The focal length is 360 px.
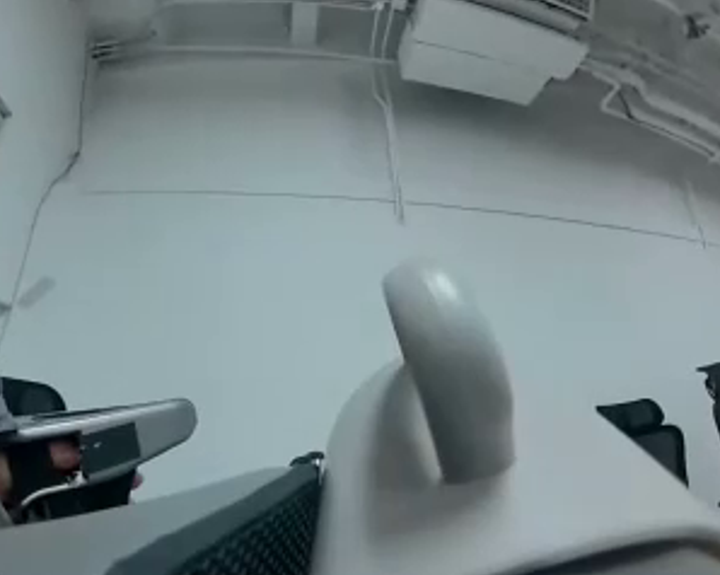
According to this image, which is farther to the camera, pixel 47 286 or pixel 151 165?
pixel 151 165

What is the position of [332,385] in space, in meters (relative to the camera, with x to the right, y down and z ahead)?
(-0.116, 0.422, 1.531)

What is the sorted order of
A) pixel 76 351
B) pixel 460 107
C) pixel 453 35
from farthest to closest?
pixel 460 107, pixel 453 35, pixel 76 351

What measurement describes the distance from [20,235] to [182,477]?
1.343m

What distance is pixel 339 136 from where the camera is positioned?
1.978 meters

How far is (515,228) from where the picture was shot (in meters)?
2.013

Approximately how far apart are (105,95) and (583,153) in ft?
10.640

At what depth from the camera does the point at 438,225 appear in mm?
1908

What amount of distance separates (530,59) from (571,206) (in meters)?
0.935

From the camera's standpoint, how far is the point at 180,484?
1.268m

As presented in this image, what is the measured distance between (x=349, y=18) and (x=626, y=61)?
6.074 ft

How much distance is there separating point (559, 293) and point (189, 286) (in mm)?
1926

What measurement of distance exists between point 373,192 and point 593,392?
1.606 metres

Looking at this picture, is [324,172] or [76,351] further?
[324,172]

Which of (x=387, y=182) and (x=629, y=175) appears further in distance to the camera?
(x=629, y=175)

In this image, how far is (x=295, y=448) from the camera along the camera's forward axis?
1.415m

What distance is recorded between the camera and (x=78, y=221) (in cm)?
152.5

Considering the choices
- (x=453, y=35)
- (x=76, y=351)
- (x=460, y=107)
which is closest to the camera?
(x=76, y=351)

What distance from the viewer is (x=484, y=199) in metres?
2.033

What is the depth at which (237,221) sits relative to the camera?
169.4cm

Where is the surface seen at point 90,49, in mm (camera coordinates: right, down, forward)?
(-1582, -1449, 1623)

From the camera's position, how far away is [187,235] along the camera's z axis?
63.83 inches

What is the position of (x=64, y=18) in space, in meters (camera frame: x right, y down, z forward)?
(-1.537, -1.458, 1.316)
